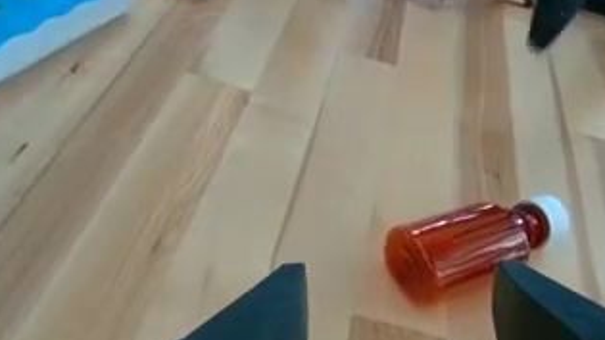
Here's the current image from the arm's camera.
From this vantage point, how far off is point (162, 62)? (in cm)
Point (162, 62) has a depth from the camera of 40.8 cm.

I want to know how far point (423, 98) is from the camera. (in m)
In camera coordinates, point (423, 98) has a depth of 0.438 m.

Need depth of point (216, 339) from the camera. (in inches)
Point (216, 339) has a depth from the camera of 3.0 in.

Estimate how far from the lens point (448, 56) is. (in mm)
In this image, the depth of point (448, 56) is roughly 492 mm.

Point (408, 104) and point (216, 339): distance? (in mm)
distance from point (408, 104) to point (216, 339) is roughly 371 mm

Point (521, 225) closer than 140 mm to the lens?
no

